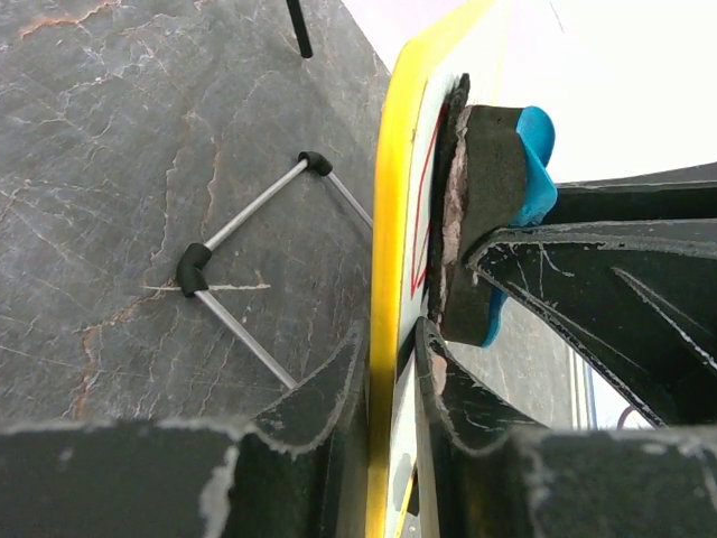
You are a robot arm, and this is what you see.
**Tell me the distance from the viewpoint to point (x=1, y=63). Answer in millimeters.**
200 millimeters

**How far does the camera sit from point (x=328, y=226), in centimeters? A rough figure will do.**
32 centimeters

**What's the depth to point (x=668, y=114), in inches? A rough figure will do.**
19 inches

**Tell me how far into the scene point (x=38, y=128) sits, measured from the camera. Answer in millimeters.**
201 millimeters

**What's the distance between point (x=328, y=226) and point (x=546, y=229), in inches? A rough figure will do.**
8 inches

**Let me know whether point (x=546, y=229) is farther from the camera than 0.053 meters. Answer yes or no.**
yes

